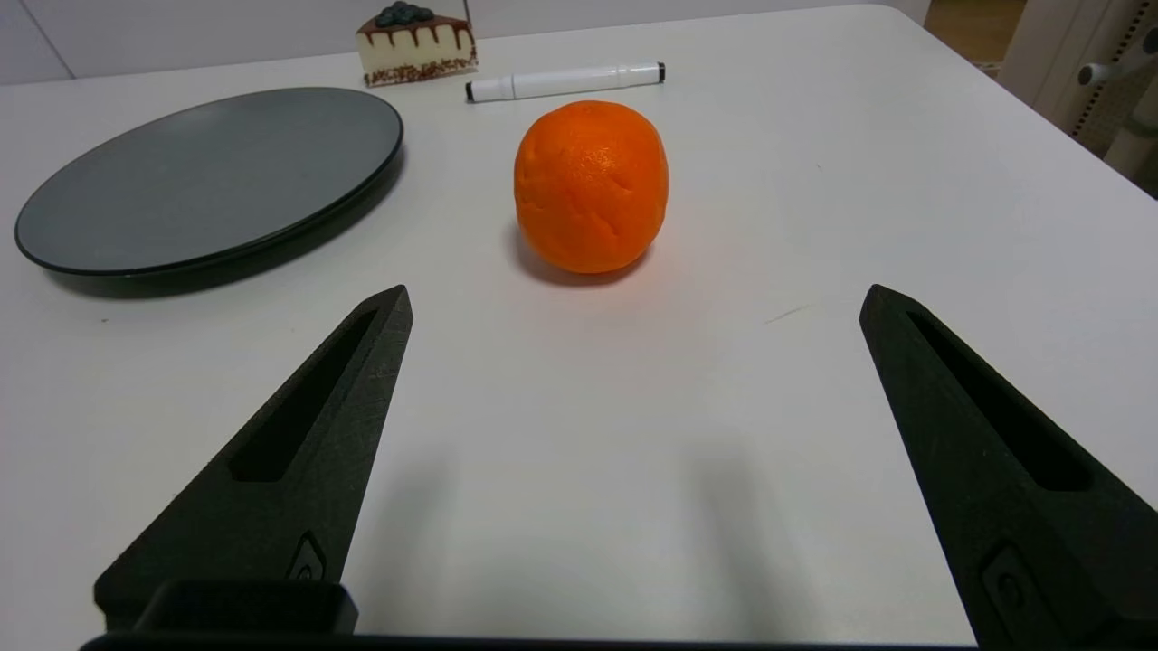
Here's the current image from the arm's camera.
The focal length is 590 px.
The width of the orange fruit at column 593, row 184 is 3 in.
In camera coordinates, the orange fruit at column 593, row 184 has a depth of 10 in.
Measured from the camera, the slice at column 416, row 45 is 19 in away.
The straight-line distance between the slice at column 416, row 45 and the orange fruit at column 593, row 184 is 13 in.
